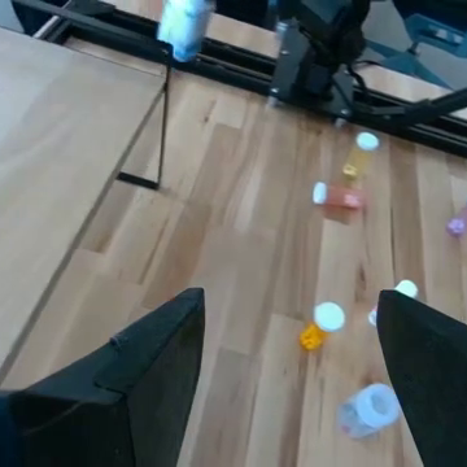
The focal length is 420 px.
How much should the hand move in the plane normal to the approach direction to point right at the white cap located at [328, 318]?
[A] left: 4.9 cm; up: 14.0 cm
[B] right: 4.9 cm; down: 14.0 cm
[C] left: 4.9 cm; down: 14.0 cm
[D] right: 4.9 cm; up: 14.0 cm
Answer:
B
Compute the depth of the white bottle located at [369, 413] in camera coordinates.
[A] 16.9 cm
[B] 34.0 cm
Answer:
B
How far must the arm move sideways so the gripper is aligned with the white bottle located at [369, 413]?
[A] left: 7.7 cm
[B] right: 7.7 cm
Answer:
B
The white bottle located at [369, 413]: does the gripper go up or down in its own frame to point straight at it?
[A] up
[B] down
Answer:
B
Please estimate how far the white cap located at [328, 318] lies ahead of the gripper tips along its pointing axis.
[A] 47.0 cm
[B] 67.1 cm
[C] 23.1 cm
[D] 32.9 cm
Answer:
C
